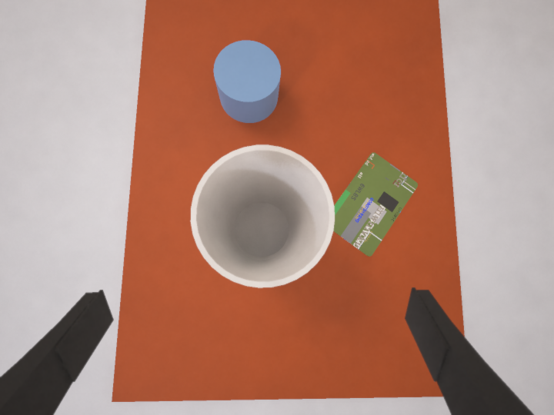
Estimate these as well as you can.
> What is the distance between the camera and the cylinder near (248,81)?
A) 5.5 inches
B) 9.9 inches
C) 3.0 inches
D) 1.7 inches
B
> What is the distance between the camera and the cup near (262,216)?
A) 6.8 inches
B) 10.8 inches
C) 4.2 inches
B
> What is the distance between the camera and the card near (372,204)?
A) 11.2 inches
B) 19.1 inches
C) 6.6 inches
A
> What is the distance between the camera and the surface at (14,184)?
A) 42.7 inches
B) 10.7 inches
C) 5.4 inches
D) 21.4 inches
B
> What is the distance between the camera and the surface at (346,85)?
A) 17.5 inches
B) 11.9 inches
B
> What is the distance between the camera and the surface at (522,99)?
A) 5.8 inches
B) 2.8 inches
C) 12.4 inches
C
